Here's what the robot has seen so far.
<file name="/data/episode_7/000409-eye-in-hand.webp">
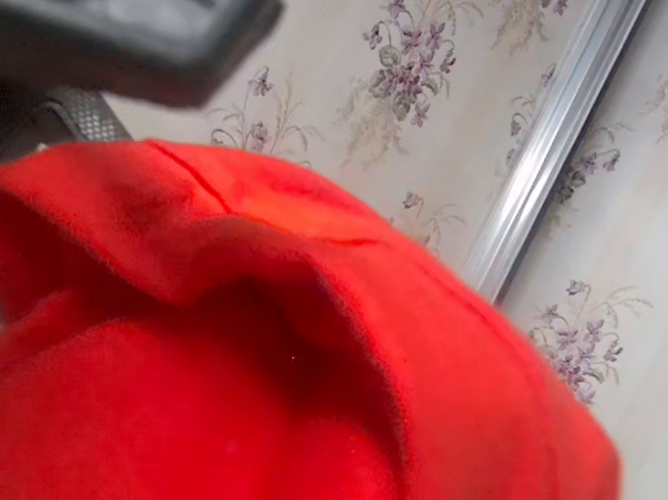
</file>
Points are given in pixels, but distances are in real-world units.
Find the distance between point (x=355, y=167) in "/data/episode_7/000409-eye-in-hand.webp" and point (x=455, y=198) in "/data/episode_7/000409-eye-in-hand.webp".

144 mm

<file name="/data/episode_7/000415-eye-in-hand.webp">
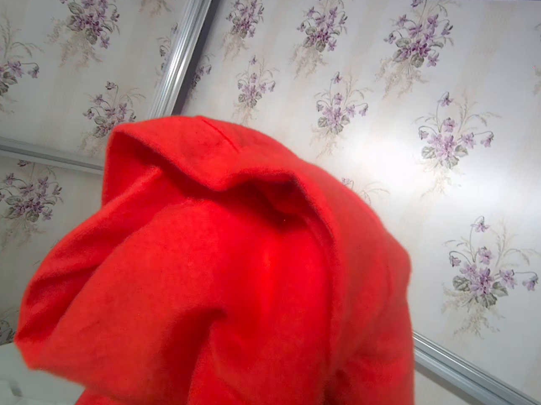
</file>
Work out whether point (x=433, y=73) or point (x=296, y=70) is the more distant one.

point (x=296, y=70)

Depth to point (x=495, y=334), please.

431 mm

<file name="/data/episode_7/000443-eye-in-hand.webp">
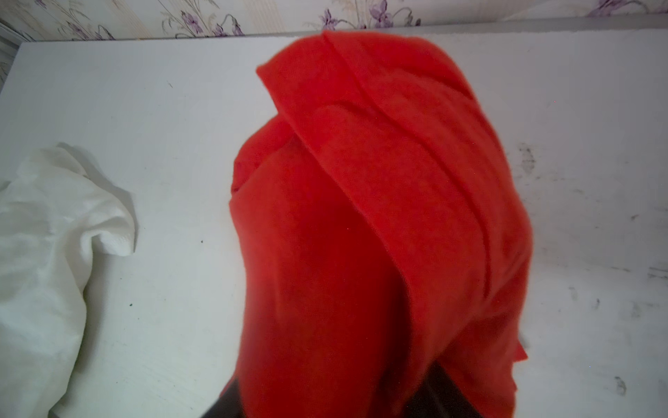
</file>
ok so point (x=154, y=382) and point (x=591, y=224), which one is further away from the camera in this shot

point (x=154, y=382)

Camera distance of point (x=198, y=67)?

273 mm

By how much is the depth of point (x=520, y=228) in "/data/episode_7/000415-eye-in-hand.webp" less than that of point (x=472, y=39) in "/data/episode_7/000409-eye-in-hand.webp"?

306 mm

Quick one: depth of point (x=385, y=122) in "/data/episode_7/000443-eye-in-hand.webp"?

70 mm

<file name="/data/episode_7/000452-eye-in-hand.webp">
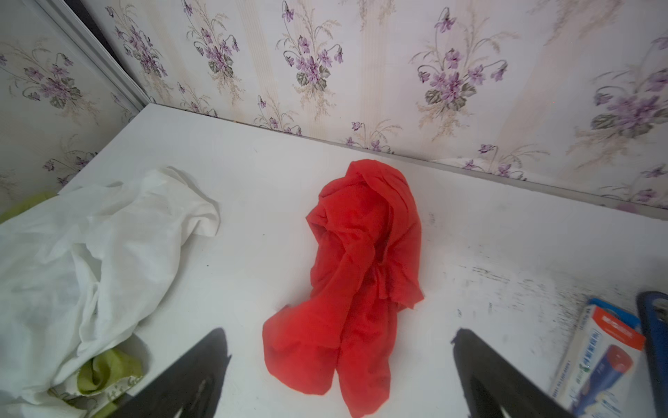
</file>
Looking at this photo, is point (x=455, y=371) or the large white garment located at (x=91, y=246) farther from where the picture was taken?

the large white garment located at (x=91, y=246)

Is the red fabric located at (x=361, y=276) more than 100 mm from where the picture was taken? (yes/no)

yes

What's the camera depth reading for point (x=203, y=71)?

510 mm

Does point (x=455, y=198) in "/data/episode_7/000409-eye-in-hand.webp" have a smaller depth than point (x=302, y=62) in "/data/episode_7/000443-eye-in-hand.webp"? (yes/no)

no

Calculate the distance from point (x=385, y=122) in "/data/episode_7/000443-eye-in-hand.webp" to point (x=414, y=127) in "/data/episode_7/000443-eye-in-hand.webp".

9 mm

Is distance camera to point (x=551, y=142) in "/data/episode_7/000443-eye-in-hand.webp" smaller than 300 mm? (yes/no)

yes

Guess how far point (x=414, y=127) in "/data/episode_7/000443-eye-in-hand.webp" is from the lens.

67 mm

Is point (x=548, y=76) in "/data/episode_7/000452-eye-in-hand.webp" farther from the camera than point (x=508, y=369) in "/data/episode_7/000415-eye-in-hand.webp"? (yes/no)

no

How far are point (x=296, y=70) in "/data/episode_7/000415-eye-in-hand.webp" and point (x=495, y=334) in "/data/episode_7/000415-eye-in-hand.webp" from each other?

596 mm

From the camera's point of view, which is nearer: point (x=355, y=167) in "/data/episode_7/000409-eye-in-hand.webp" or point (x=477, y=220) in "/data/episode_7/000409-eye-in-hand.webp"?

point (x=355, y=167) in "/data/episode_7/000409-eye-in-hand.webp"

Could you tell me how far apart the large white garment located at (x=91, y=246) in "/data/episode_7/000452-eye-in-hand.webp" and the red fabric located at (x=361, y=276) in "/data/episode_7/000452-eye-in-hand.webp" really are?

411 mm

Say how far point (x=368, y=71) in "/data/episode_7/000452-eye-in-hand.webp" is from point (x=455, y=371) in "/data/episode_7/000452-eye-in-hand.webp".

410 mm

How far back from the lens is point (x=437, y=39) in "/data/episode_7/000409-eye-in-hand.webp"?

711 mm

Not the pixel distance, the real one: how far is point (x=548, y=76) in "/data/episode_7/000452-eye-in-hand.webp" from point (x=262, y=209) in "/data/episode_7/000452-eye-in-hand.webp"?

449 mm

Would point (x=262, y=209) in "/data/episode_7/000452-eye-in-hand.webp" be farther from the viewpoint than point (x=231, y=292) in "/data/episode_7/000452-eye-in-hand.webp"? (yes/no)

yes

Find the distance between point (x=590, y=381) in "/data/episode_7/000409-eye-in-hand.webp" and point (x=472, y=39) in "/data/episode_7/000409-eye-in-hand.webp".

365 mm

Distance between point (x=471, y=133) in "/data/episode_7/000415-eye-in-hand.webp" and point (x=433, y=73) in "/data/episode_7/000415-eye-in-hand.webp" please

128 mm

